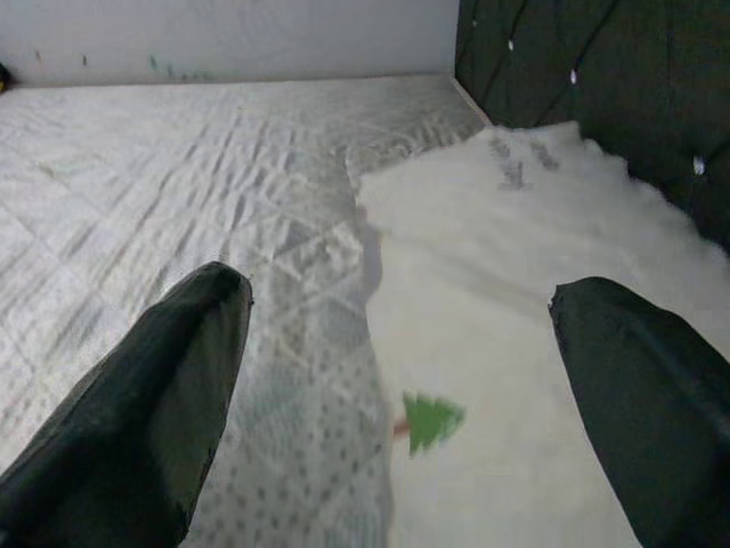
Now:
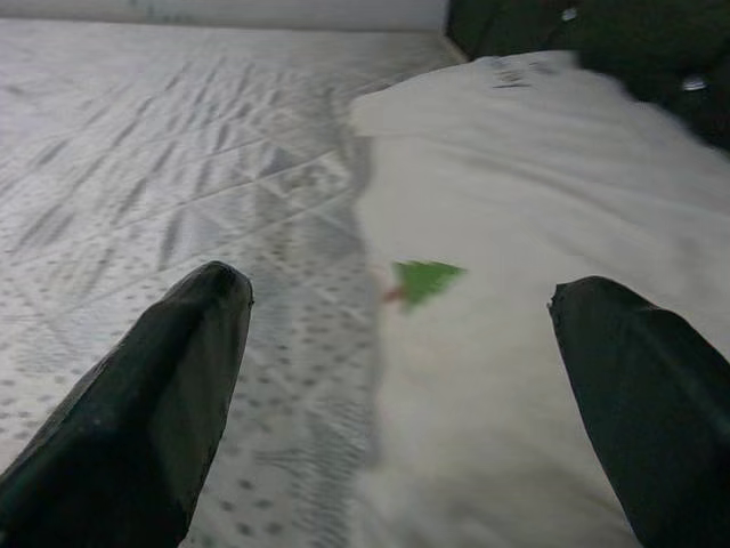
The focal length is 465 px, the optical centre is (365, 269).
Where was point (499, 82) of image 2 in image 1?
[500, 178]
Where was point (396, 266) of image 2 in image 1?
[403, 398]
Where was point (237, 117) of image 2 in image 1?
[253, 186]
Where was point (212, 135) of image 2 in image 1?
[230, 209]
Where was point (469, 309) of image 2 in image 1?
[472, 460]
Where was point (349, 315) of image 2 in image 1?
[364, 414]
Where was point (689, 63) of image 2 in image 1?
[692, 148]
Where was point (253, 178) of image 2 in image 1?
[270, 258]
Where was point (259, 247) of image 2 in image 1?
[276, 339]
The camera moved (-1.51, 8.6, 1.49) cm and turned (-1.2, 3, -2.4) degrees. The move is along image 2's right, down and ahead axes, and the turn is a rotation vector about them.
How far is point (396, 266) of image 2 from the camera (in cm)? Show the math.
In image 1: (403, 398)
Lens distortion: small
Without the rotation = (403, 398) rotated by (1.2, -3, 2.4) degrees = (373, 388)
Disparity in y = 388 - 266 = 122 px
Pixels from centre = 388 - 269 = 119 px
Depth = (focal length * move down - pixels from centre * move ahead) / disparity = (465 * 8.6 - 119 * 1.49) / 122 = (3999 - 177.31) / 122 = 3821.69 / 122 = 31.3 cm
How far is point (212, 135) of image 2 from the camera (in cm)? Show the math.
In image 1: (230, 209)
Lens distortion: small
Without the rotation = (230, 209) rotated by (1.2, -3, 2.4) degrees = (206, 192)
Disparity in y = 192 - 135 = 57 px
Pixels from centre = 192 - 269 = -77 px
Depth = (focal length * move down - pixels from centre * move ahead) / disparity = (465 * 8.6 - (-77) * 1.49) / 57 = (3999 - (-114.73)) / 57 = 4113.73 / 57 = 72.2 cm
